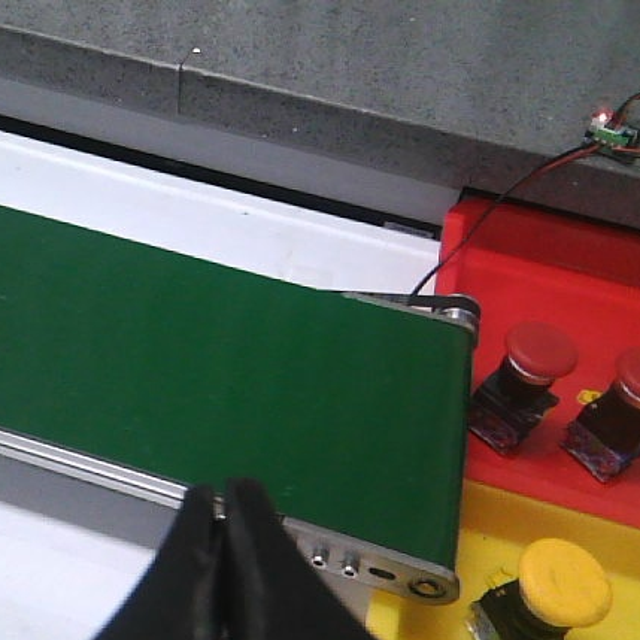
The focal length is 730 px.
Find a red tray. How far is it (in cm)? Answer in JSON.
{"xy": [616, 287], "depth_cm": 54.4}
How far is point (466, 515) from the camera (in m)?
0.400
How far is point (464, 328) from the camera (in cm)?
41.1
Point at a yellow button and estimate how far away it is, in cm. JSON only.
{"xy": [567, 590], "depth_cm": 30.2}
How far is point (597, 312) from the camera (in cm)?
52.6
